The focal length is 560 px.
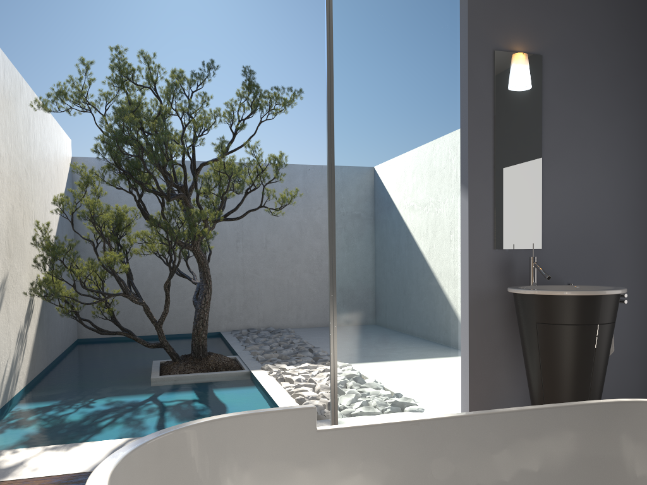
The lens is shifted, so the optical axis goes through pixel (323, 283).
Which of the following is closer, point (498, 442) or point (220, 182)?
point (498, 442)

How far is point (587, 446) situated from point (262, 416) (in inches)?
45.9

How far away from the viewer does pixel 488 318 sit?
11.9ft

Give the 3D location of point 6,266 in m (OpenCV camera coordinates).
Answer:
(-2.71, -0.14, 4.78)

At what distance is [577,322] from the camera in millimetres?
3049

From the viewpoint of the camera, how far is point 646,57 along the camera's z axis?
3906 millimetres

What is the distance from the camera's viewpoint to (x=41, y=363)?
19.7 ft

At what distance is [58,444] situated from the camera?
3743 mm

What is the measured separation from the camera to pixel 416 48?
356 centimetres

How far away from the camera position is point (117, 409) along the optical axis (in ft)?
15.1

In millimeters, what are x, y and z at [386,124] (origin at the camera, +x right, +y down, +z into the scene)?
(400, -998, 3521)

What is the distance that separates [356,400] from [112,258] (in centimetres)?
297

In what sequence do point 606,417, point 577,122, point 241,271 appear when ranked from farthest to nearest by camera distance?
point 241,271
point 577,122
point 606,417

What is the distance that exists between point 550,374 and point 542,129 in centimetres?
163

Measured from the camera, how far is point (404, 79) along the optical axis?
11.6ft

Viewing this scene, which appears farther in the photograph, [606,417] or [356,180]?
[356,180]

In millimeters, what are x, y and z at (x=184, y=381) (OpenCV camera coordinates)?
(-1403, 994, 5626)

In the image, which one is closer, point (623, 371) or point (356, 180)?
point (356, 180)

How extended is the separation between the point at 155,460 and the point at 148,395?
3.87m

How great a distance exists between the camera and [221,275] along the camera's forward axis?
907 cm

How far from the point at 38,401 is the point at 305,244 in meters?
5.32

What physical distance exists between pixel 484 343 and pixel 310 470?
2.24 meters

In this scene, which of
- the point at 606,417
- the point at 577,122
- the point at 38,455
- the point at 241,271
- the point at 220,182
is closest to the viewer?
the point at 606,417
